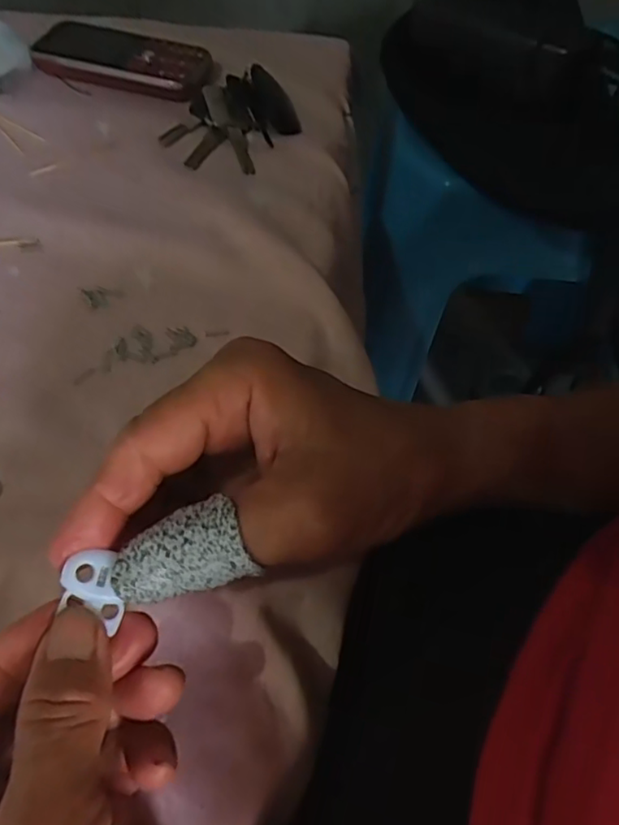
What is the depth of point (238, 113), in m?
0.40
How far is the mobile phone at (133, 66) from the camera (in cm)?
44.3
